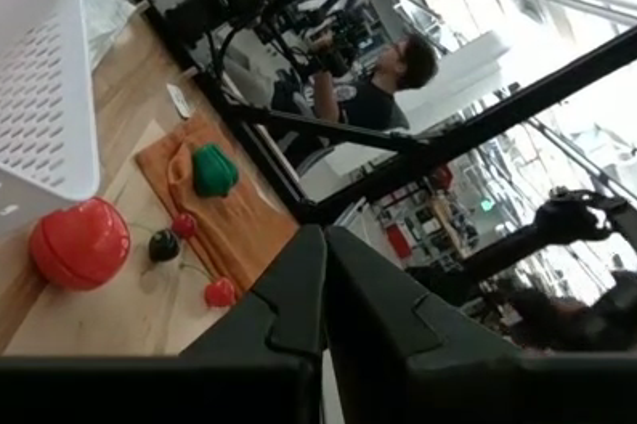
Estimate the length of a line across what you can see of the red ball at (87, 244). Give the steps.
True size ≈ 5.1 cm
Edge pixels: (37, 263), (126, 231)
Apparent size = √((126 − 37)² + (263 − 231)²) = 95 px
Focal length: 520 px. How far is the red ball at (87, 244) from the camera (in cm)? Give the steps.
Depth = focal length × true size ÷ apparent size = 520 × 5.1 ÷ 95 = 27.9 cm
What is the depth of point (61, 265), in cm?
28.5
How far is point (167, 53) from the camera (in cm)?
70.9
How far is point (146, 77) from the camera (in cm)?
60.1
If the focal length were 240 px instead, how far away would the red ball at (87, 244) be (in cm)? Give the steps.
Depth = focal length × true size ÷ apparent size = 240 × 5.1 ÷ 95 = 12.9 cm
